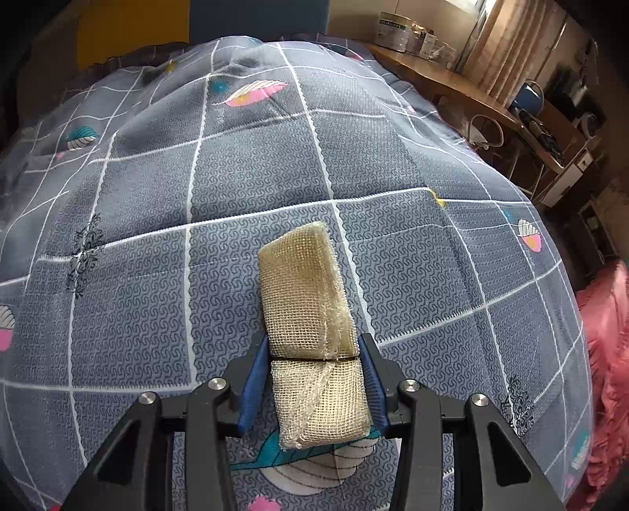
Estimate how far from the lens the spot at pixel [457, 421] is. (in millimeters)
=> Maybe 61 mm.
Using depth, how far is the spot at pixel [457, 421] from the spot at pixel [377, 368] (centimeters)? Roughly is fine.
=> ~4 cm
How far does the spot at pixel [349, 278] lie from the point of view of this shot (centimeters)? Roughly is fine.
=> 15 cm or so.
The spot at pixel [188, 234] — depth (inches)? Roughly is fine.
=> About 6 in from the camera.
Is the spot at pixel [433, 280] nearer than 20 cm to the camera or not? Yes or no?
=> yes
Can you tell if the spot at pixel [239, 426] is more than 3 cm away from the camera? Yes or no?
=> yes
